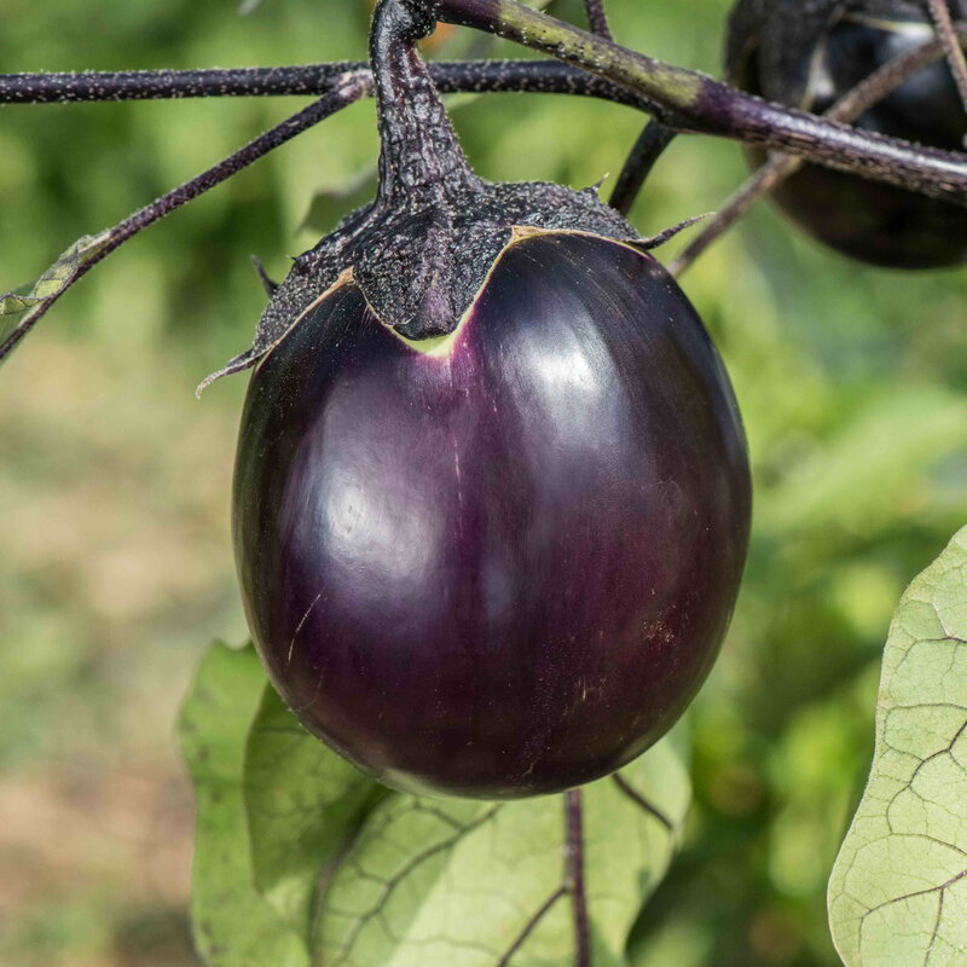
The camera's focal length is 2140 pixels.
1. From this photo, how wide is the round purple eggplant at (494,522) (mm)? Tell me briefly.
Looks like 110 millimeters.
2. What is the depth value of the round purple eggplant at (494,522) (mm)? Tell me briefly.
Somewhere near 434 millimeters.
